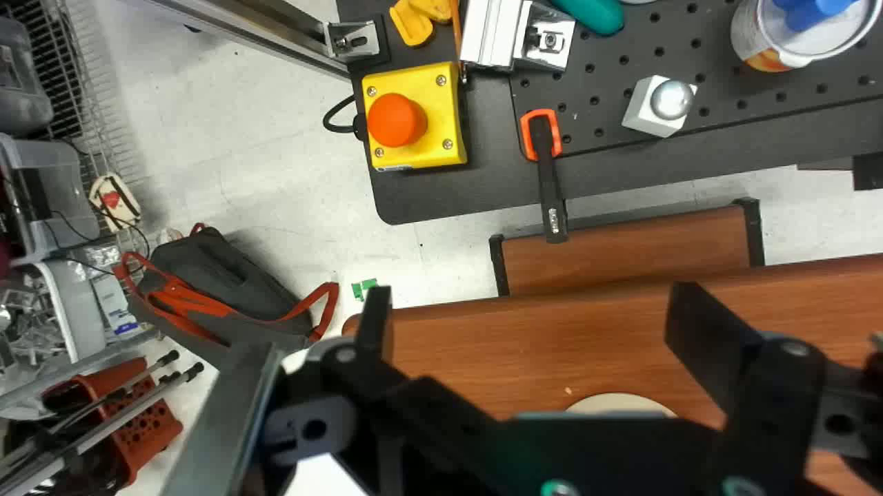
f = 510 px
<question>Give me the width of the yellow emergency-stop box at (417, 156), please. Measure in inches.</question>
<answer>2.9 inches</answer>
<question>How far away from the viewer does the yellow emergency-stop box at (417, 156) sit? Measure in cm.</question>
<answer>42.1 centimeters</answer>
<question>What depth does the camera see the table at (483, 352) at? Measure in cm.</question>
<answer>43.2 centimeters</answer>
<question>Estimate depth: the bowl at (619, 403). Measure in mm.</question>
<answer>405 millimeters</answer>
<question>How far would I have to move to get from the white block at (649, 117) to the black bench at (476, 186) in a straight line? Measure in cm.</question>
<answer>15.6 centimeters</answer>
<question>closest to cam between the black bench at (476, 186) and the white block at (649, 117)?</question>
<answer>The white block</answer>
